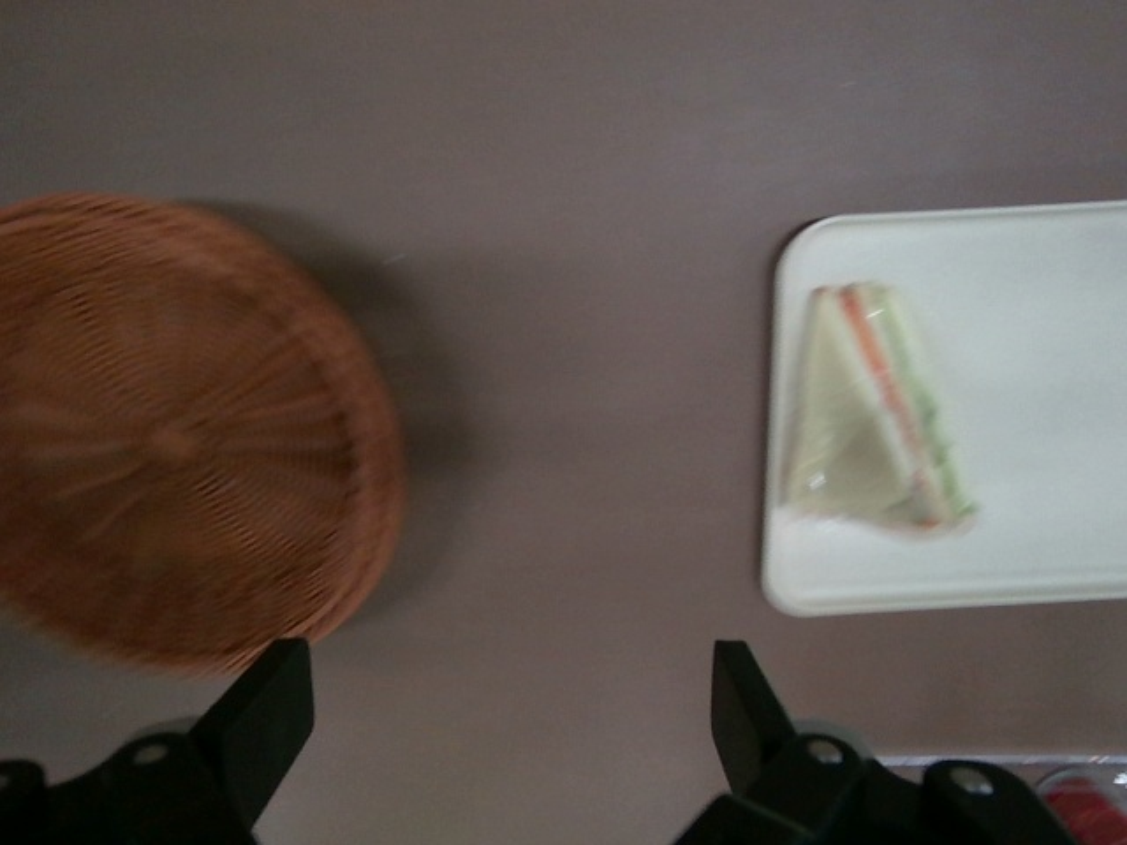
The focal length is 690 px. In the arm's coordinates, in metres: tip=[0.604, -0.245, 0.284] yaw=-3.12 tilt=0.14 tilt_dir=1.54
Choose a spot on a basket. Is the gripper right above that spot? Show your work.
Basket: at (201, 444)
Spot straight below the gripper: (549, 380)
Offset right in the picture ≈ -0.217 m
Offset up in the picture ≈ -0.035 m
Picture right, in the arm's axes = (cos(yaw), sin(yaw)) = (cos(-3.12), sin(-3.12)) = (-1.000, -0.022)
Picture up, in the arm's axes = (-sin(yaw), cos(yaw)) = (0.022, -1.000)
Move = offset right × picture right + offset up × picture up = -0.217 × (-1.000, -0.022) + (-0.035) × (0.022, -1.000) = (0.216, 0.040) m
Goal = tip + move = (0.604, -0.245) + (0.216, 0.040) = (0.820, -0.205) m
Distance to move = √(0.216² + 0.040²) = 0.220 m
Lined up (within 0.02 m)? 0.220 ≥ 0.02, so no
